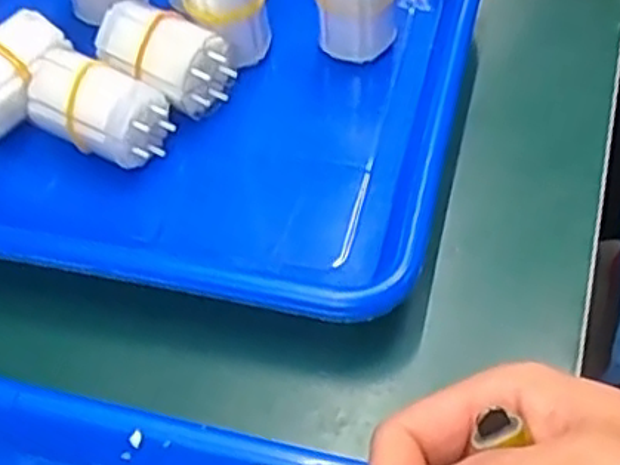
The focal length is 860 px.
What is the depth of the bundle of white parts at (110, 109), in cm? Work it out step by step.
Edges: (30, 75), (164, 144)
Physical span ≈ 7.1 cm
Span in the image = √((164 - 30)² + (144 - 75)²) = 151 px
Distance = focal length × physical span / span in the image = 860 × 7.1 / 151 = 40.4 cm
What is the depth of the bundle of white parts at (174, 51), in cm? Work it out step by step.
Edges: (106, 12), (228, 92)
Physical span ≈ 7.0 cm
Span in the image = √((228 - 106)² + (92 - 12)²) = 146 px
Distance = focal length × physical span / span in the image = 860 × 7.0 / 146 = 41.2 cm
